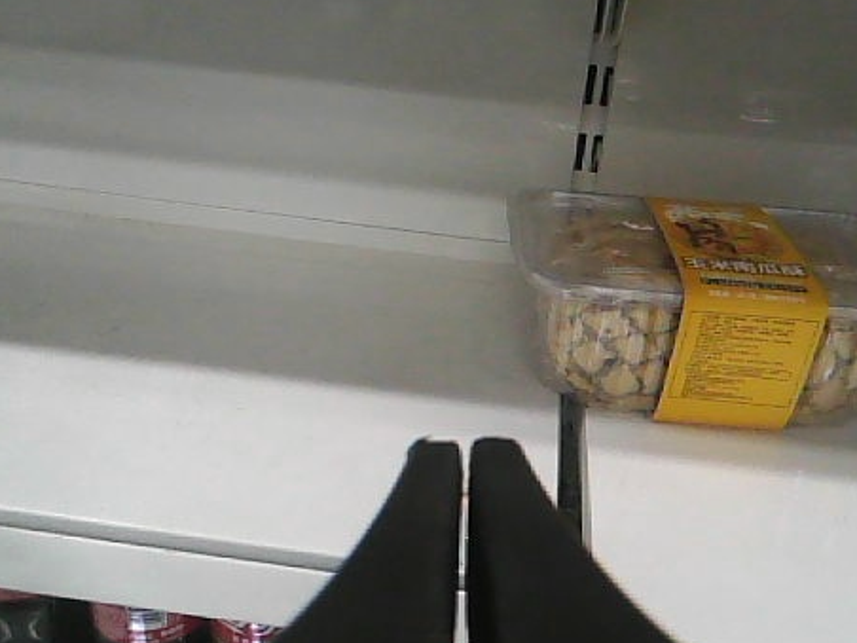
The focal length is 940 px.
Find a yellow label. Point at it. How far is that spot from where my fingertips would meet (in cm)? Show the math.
Where the fingertips would meet: pixel (462, 509), depth ≈ 12.0 cm
Yellow label: pixel (753, 321), depth ≈ 48.1 cm
Forward = object depth − fingertip depth = 48.1 − 12.0 = 36.1 cm
Right of the fingertips ≈ 14.9 cm
Down from the fingertips ≈ -0.6 cm
Total distance = √(forward² + right² + down²) = √(36.1² + 14.9² + (-0.6)²) = 39.1 cm
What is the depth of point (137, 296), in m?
0.62
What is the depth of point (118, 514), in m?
0.43
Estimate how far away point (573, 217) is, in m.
0.58
